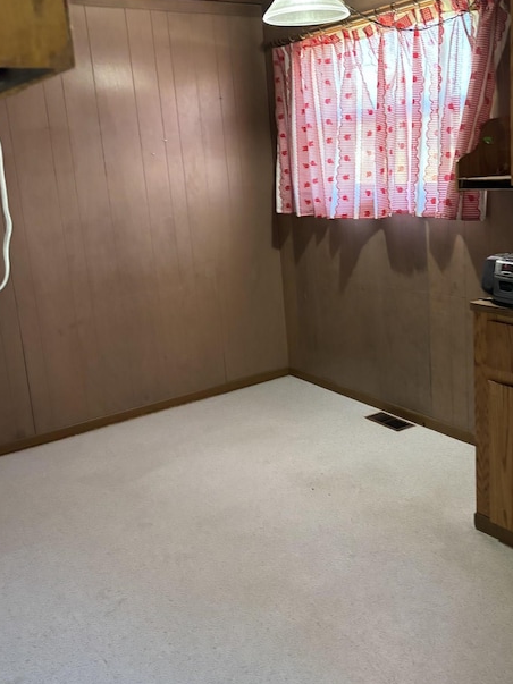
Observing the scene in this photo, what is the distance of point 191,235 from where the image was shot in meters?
4.17

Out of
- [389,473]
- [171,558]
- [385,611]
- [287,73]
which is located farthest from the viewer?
[287,73]

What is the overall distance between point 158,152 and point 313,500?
2140 millimetres

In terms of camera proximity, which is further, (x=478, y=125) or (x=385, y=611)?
(x=478, y=125)

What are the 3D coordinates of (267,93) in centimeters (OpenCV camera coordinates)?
(7, -152, 426)

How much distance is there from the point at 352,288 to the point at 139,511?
5.61ft

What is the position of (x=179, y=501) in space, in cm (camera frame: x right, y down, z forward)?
(-33, 68, 310)

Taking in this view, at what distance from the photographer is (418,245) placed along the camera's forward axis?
3462 millimetres

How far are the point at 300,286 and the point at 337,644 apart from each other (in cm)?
260

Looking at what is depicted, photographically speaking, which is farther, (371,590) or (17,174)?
(17,174)

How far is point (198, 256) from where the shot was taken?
422 centimetres

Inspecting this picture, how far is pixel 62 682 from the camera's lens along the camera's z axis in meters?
2.08

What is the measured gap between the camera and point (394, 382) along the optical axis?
12.5ft

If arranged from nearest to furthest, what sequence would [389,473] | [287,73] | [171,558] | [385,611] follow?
[385,611] → [171,558] → [389,473] → [287,73]

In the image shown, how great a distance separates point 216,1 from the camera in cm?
396

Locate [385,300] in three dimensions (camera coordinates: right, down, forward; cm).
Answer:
(69, -22, 374)

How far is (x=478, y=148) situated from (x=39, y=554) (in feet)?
7.76

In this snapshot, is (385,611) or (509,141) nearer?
(385,611)

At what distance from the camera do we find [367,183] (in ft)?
11.6

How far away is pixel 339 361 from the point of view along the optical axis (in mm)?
4203

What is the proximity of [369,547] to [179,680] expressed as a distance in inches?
33.9

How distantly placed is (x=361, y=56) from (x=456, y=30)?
60 centimetres

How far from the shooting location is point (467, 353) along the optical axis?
130 inches
